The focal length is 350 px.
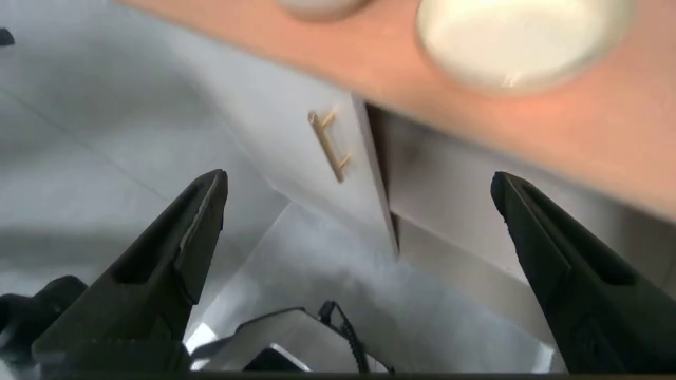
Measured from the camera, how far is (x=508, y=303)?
30.22 inches

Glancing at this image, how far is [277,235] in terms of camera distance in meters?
1.116

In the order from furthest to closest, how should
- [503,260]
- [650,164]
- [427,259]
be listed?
[427,259], [503,260], [650,164]

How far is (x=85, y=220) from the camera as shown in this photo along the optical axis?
61.0cm

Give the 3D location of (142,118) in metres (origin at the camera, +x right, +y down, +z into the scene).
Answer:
(-0.343, -0.124, 0.598)

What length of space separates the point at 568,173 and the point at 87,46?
1.991ft

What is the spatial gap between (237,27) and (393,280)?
0.759 metres

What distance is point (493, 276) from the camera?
0.799 meters

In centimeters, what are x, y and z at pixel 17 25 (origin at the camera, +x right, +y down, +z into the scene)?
(-40.0, -20.4, 42.7)

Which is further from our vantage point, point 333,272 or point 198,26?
point 333,272

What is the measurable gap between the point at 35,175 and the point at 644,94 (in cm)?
73.7

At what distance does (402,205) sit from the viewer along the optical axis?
0.642 m

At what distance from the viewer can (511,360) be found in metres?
0.808

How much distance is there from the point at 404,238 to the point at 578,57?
66.8 cm

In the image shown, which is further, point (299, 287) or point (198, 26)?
point (299, 287)

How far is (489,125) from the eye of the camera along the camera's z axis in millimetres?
262

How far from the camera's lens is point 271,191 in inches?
38.58

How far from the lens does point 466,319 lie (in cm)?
86.7

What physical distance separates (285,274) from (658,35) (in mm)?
969

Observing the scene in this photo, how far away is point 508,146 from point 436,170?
1.333 feet

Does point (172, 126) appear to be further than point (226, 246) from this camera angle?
No

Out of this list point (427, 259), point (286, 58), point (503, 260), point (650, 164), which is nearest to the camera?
point (650, 164)

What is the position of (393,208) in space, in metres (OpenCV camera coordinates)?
(0.103, 0.035, 0.645)
